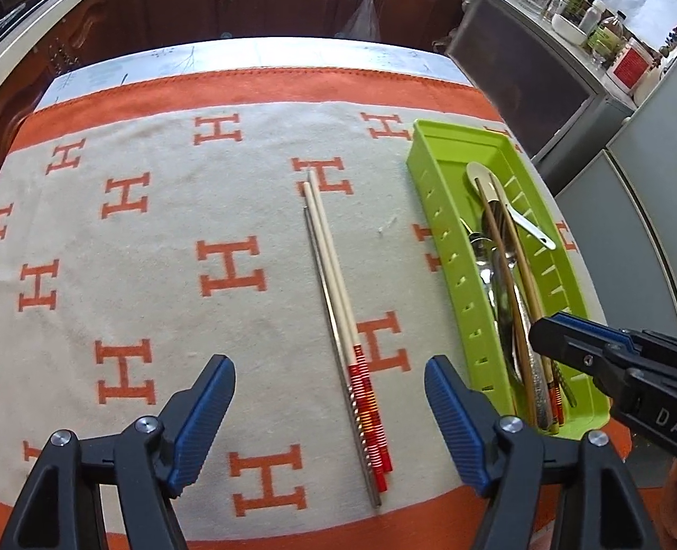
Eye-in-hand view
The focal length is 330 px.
How far away does the spot at pixel column 58, row 248 sit from the point where this was shot (cm)?
=> 19.9 cm.
The spot at pixel column 284, row 289 is how far from the camera (cm)?
=> 22.7 cm.
Depth check: which is nearer the camera, the spot at pixel column 275, row 534 or the spot at pixel column 400, row 134?
=> The spot at pixel column 275, row 534.
Tell me how far into the scene the spot at pixel column 393, row 443 sits, measured from the camera. Give it in cm.
=> 19.6 cm.
Which has the lower depth value, the spot at pixel column 354, row 397 or the spot at pixel column 305, row 5?
=> The spot at pixel column 354, row 397.
